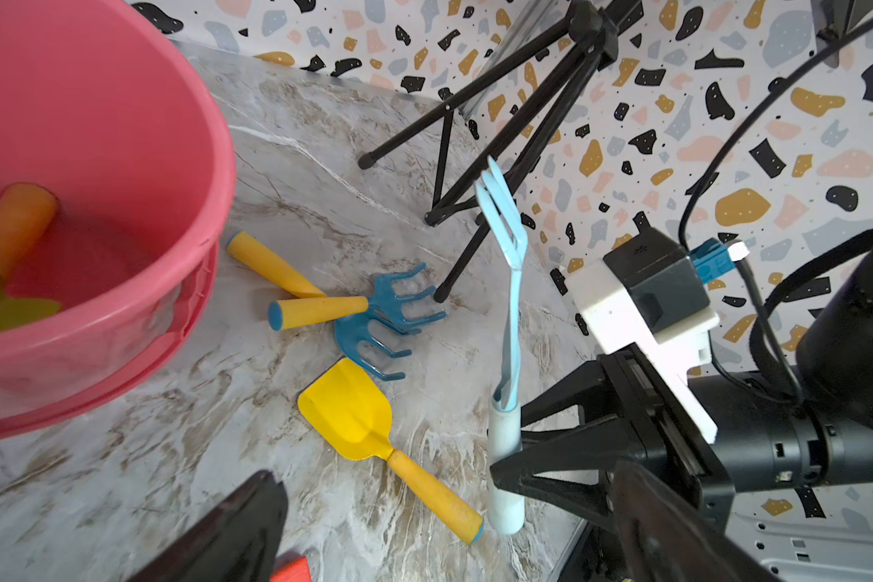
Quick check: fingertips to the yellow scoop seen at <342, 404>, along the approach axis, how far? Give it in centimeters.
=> 19.2
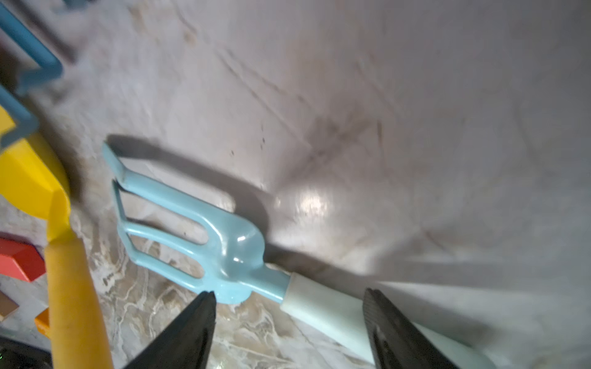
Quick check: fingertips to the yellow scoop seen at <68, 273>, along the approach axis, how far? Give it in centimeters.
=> 2.7
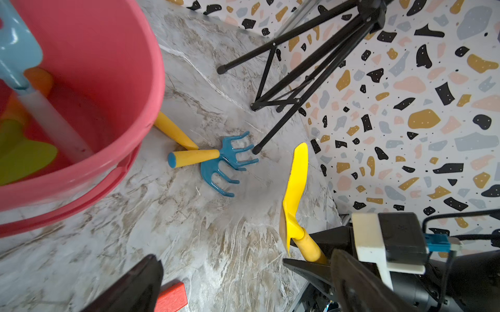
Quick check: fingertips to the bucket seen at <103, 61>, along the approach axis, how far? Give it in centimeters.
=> 16.3
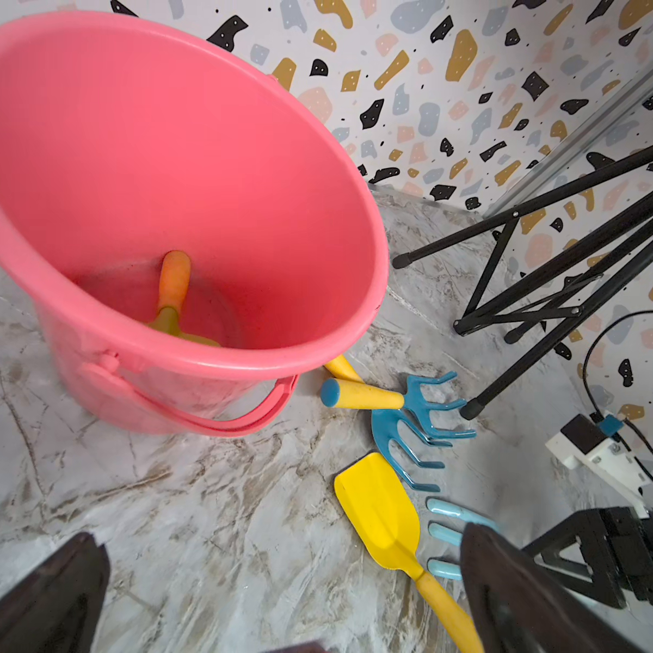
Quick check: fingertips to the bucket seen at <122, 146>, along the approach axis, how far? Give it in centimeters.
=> 20.8
